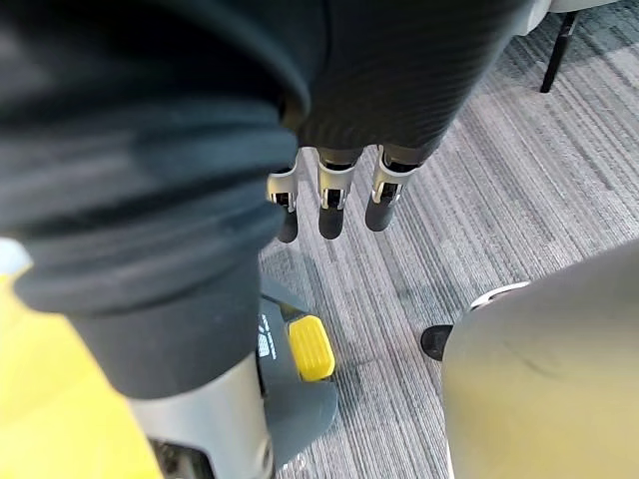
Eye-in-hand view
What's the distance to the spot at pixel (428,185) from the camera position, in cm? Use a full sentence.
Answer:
Relative to the camera, the spot at pixel (428,185) sits at a depth of 61.6 cm.
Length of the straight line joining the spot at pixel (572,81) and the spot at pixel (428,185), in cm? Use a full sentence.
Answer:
The distance separating the spot at pixel (572,81) and the spot at pixel (428,185) is roughly 33.4 cm.
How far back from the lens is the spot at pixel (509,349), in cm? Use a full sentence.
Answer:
From the viewpoint of this photo, the spot at pixel (509,349) is 13.9 cm away.
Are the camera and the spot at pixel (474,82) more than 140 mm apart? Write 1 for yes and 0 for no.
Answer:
0
